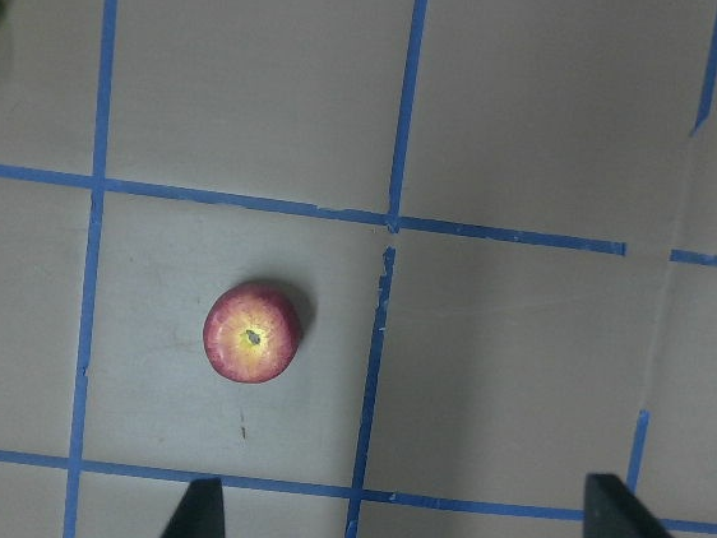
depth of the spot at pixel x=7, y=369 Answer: 48.6 cm.
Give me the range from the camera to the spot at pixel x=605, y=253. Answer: 49.6 cm.
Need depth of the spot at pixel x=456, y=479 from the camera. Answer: 51.3 cm.
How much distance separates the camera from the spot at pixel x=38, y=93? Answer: 46.4 cm.
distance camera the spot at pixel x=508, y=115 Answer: 48.1 cm.
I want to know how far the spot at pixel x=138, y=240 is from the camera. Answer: 48.0 cm.
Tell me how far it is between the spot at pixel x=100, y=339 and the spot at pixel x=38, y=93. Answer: 20.1 cm.
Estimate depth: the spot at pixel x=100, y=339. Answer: 48.7 cm.
